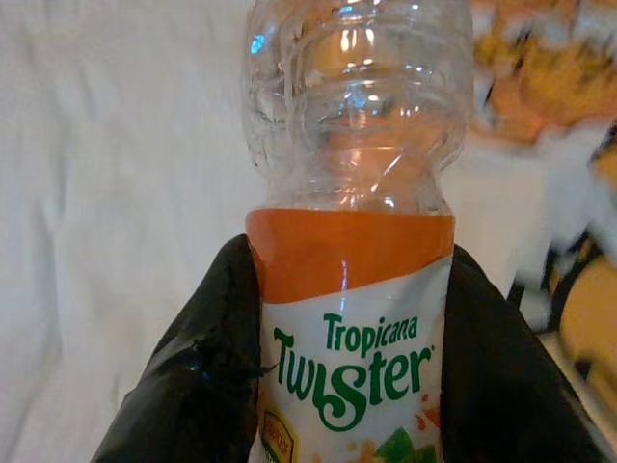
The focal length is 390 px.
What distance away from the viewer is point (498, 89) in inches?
14.51

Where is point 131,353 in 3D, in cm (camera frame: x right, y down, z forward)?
(-9.4, 6.7, 20.7)

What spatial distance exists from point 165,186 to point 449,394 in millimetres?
261

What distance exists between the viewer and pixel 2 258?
0.786 ft

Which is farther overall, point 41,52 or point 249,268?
point 41,52

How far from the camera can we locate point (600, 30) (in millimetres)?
466

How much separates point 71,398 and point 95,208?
12.8cm

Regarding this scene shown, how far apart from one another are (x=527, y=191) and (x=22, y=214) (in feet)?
1.028

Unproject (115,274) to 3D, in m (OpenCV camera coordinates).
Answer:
(-0.118, 0.028, 0.237)

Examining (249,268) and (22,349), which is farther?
(22,349)

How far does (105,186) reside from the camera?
28.2cm

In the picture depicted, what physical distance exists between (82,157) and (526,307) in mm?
314

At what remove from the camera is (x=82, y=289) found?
0.752 feet

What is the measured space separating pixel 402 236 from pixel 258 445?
45mm

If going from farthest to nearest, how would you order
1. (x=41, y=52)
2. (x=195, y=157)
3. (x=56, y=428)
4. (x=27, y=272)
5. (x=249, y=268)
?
(x=41, y=52) → (x=195, y=157) → (x=27, y=272) → (x=56, y=428) → (x=249, y=268)

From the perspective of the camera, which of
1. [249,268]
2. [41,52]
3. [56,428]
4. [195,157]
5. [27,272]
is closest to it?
[249,268]

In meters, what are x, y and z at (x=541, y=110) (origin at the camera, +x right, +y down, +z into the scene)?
(0.212, -0.107, 0.352)

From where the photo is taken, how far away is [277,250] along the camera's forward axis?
0.070 metres

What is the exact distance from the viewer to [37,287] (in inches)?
9.00

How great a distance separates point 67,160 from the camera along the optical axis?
297 mm

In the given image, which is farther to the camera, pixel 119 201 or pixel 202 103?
pixel 202 103

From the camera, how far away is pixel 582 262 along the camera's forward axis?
0.191 m

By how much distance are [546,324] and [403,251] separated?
140mm
